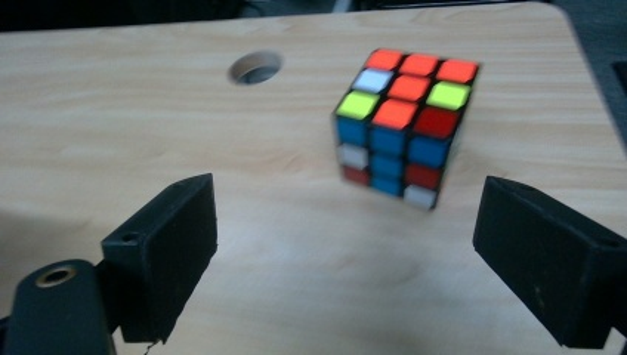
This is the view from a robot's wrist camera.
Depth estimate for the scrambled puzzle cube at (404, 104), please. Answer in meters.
Close to 0.148 m.
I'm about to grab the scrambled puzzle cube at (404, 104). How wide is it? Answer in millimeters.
I'd put it at 54 mm.
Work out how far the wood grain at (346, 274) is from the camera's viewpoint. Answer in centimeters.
Depth: 16.4 cm.
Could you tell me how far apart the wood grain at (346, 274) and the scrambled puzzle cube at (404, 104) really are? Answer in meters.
Around 0.088 m.
